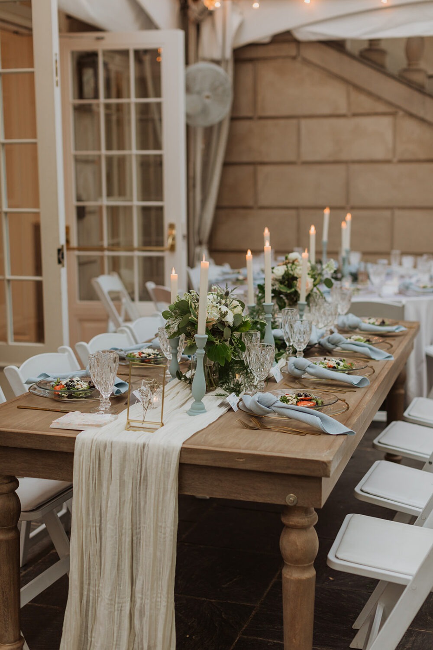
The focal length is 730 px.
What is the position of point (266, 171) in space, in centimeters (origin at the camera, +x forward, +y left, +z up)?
(761, -53, 161)

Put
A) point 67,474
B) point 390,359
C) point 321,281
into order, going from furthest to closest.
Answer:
point 321,281
point 390,359
point 67,474

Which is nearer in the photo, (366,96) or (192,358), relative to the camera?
(192,358)

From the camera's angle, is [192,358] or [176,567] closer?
[192,358]

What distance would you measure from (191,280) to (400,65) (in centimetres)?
401

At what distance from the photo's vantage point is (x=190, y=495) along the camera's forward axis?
3.74 meters

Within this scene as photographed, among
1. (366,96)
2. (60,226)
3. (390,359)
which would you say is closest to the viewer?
(390,359)

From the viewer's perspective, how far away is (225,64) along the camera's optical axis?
24.1ft

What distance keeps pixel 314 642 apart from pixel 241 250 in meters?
5.75

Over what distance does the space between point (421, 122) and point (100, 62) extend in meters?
3.28

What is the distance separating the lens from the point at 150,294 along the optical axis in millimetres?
5504

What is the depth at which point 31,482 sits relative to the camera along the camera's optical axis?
99.4 inches

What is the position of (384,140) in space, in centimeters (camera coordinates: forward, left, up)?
(723, -167, 183)

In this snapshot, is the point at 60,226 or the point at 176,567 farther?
the point at 60,226

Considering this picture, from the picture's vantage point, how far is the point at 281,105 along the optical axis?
7438 mm

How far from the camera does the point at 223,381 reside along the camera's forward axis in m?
2.41

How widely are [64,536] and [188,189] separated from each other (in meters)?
5.51

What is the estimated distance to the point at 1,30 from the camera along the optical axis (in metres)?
3.95

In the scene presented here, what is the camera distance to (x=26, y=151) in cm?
412

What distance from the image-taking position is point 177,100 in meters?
5.68

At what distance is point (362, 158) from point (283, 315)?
494cm

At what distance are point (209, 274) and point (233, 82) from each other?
105 inches

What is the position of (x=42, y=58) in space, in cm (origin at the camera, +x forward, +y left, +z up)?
(389, 93, 143)
